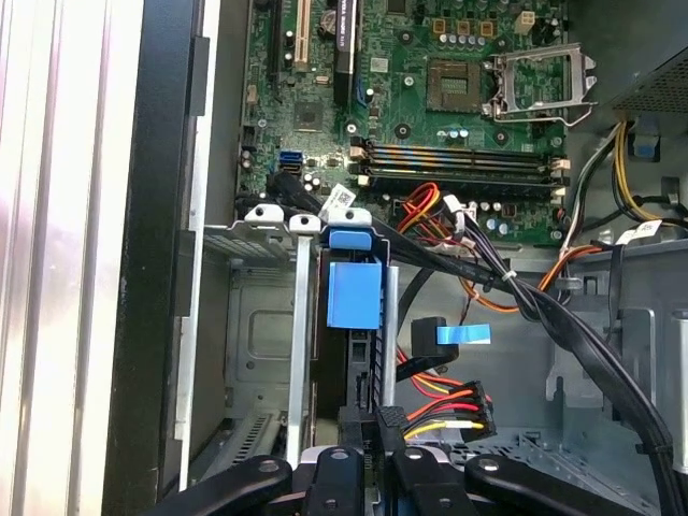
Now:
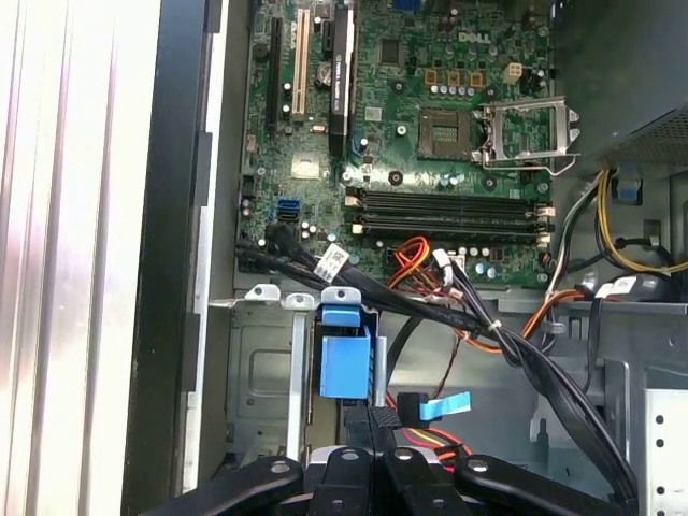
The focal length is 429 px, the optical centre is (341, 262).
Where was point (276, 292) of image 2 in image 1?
[279, 213]
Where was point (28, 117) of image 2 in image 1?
[17, 69]
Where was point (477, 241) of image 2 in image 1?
[489, 195]
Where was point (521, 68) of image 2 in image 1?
[534, 17]
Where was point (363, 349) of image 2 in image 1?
[374, 276]
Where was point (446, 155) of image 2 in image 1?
[456, 107]
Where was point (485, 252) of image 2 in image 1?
[497, 206]
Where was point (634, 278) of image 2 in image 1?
[659, 222]
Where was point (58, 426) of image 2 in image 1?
[48, 390]
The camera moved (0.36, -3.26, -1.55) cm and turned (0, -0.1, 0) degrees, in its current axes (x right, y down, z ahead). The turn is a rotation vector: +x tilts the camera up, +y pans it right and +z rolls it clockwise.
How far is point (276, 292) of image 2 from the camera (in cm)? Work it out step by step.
Match in image 1: (279, 213)
Lens distortion: small
With the camera's turn undone = (279, 213) rotated by (0, 0.1, 0) degrees = (280, 213)
Disparity in y = 213 − 292 = -79 px
Pixels from centre = 213 − 262 = -49 px
Depth = (focal length × move down − pixels from centre × move ahead) ÷ disparity = (429 × (-3.26) − (-49) × (-1.55)) ÷ (-79) = (-1398.54 − 75.95) ÷ (-79) = -1474.49 ÷ (-79) = 18.7 cm
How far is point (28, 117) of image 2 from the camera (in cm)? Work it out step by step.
Match in image 1: (17, 69)
Lens distortion: small
With the camera's turn undone = (17, 69) rotated by (0, 0.1, 0) degrees = (18, 69)
Disparity in y = 69 − 117 = -48 px
Pixels from centre = 69 − 262 = -193 px
Depth = (focal length × move down − pixels from centre × move ahead) ÷ disparity = (429 × (-3.26) − (-193) × (-1.55)) ÷ (-48) = (-1398.54 − 299.15) ÷ (-48) = -1697.69 ÷ (-48) = 35.4 cm
